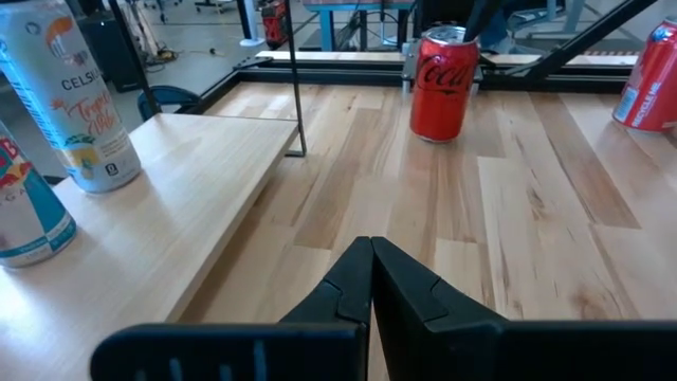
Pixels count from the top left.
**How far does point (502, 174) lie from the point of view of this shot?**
37.3 cm

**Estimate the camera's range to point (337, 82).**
60.5 cm

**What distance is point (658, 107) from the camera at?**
39.4 cm

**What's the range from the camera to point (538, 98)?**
51.5 cm

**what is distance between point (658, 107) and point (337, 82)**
44.0 cm

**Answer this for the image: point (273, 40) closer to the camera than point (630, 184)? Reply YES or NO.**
NO

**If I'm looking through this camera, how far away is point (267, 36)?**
385.2 cm

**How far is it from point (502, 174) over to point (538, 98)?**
22.4 cm

